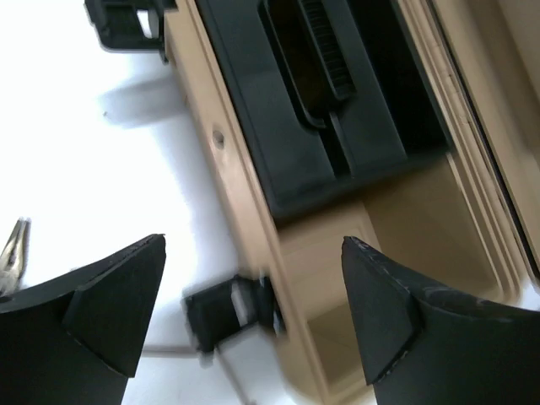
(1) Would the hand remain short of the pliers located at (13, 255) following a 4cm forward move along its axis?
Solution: yes
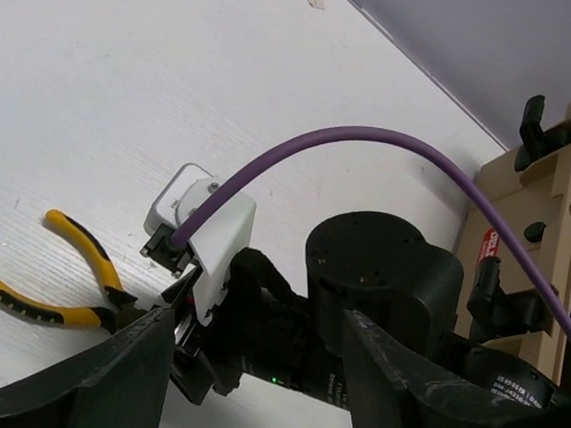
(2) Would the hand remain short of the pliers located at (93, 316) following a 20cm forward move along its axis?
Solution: no
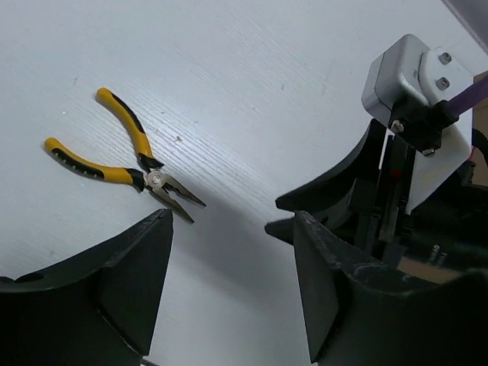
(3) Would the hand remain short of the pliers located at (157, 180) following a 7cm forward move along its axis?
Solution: yes
